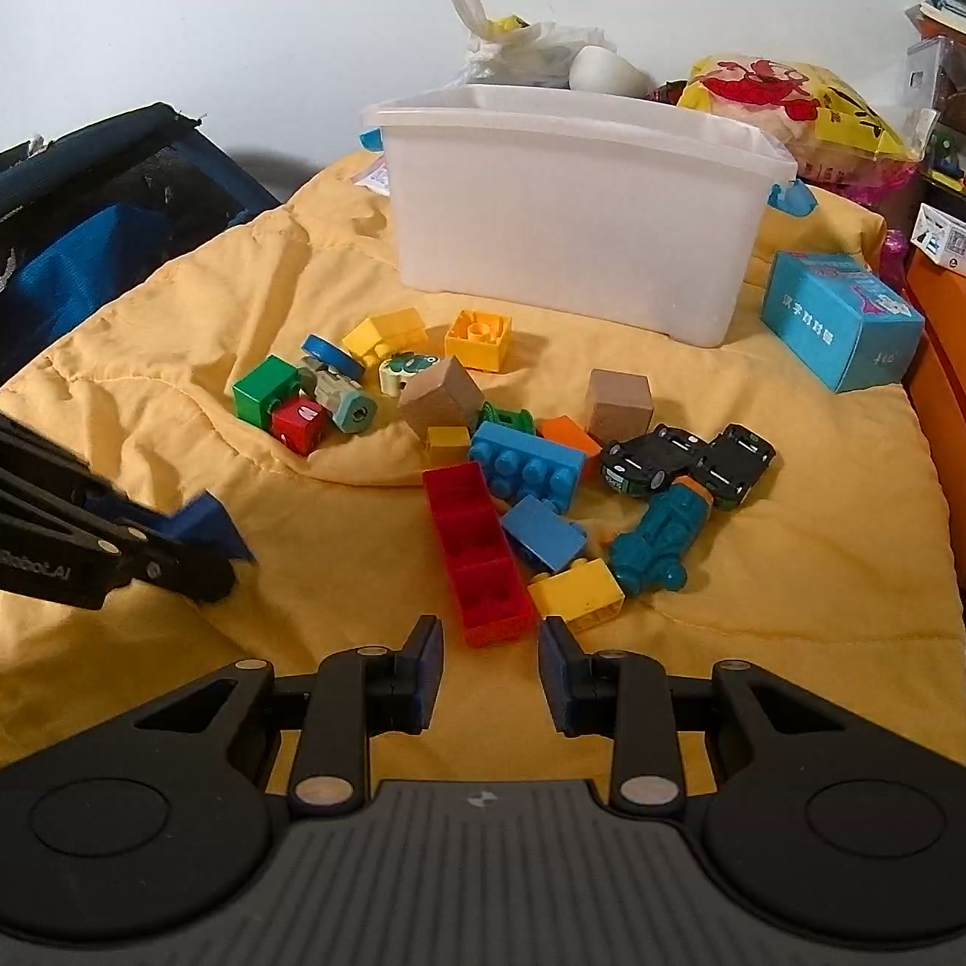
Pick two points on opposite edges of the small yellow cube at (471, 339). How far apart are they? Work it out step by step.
Actual size ≈ 3.7 cm
Edge pixels: (446, 336), (510, 345)
Size in the image = sqrt((510 - 446)^2 + (345 - 336)^2) = 65 px
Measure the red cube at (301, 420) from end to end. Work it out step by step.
Actual size ≈ 2.7 cm
Edge pixels: (283, 443), (316, 402)
Size in the image = sqrt((316 - 283)^2 + (443 - 402)^2) = 53 px
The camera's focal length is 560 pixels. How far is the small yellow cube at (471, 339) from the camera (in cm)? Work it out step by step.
Distance = focal length * actual size / size in the image = 560 * 3.7 / 65 = 31.9 cm
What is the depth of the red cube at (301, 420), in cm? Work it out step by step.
Distance = focal length * actual size / size in the image = 560 * 2.7 / 53 = 28.5 cm
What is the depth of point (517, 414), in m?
0.273
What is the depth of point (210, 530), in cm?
19.4
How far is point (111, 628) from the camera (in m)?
0.193
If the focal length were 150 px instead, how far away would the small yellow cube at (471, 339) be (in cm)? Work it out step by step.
Distance = focal length * actual size / size in the image = 150 * 3.7 / 65 = 8.5 cm
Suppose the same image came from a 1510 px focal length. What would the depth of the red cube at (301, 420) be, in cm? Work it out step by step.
Distance = focal length * actual size / size in the image = 1510 * 2.7 / 53 = 76.9 cm
